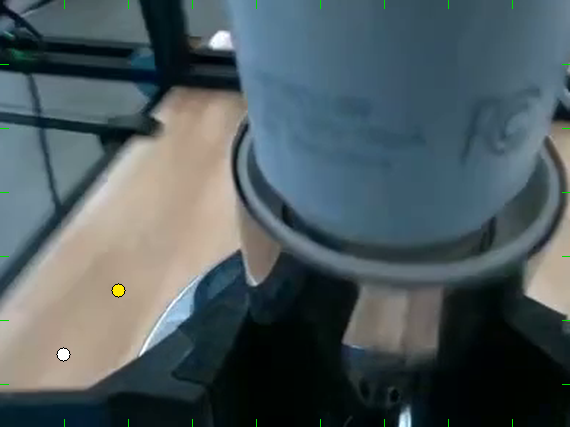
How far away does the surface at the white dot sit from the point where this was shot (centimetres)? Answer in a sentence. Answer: The z-distance from the camera to the surface at the white dot is 28.7 cm.
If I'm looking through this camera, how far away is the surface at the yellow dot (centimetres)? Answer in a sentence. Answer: From the viewpoint of this photo, the surface at the yellow dot is 32.4 cm away.
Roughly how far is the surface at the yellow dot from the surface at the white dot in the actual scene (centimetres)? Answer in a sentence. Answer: From the surface at the yellow dot to the surface at the white dot it is 5.2 cm.
